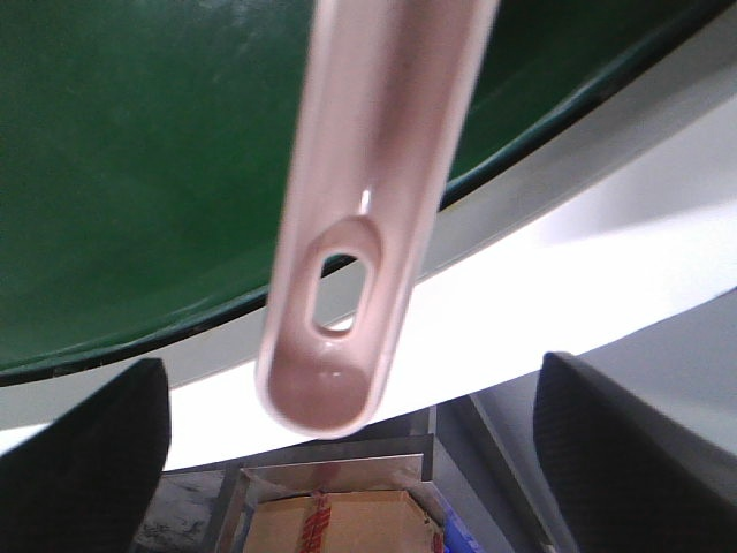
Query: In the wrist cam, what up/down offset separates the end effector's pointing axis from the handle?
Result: Up by 0.066 m.
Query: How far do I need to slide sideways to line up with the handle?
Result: Right by 0.008 m.
